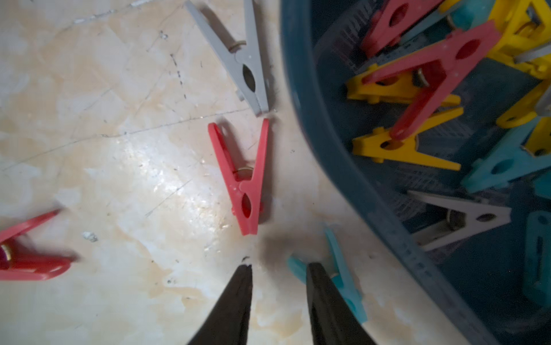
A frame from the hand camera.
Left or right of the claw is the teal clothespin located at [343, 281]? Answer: Right
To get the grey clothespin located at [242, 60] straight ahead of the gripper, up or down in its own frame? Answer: Up
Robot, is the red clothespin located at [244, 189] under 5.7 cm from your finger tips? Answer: Yep
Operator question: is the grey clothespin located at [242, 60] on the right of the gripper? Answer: Nope
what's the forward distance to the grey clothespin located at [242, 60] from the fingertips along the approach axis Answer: ~4 cm
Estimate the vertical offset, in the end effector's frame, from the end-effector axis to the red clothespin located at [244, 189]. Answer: Up 4 cm
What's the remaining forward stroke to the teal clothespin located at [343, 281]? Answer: ~1 cm
